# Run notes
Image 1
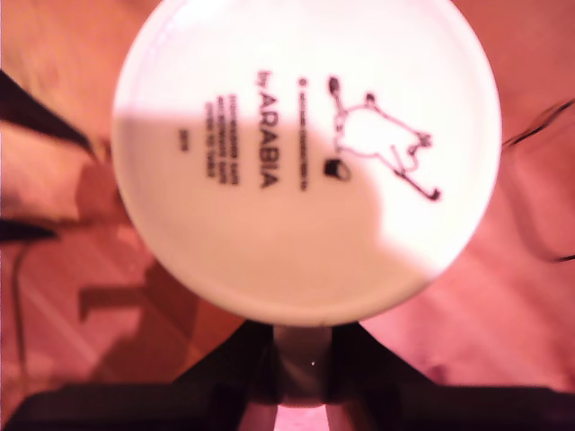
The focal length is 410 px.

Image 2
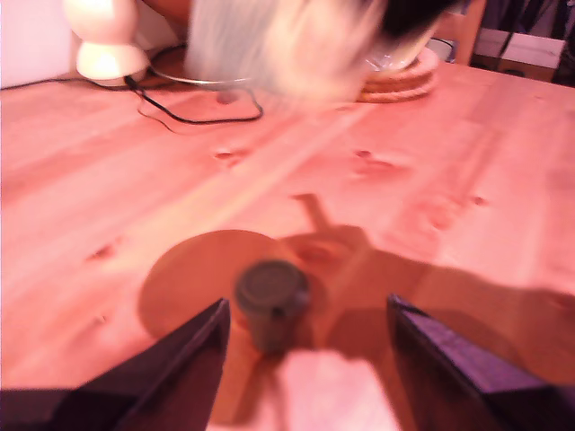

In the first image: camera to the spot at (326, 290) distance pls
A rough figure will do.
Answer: Around 3 inches.
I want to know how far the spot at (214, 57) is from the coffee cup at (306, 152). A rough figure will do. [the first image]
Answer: Around 1 inch.
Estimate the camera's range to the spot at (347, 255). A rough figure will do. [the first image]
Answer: Around 3 inches.
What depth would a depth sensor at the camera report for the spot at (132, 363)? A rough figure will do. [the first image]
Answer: Around 11 inches.
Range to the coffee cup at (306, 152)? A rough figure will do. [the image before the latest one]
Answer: Around 3 inches.
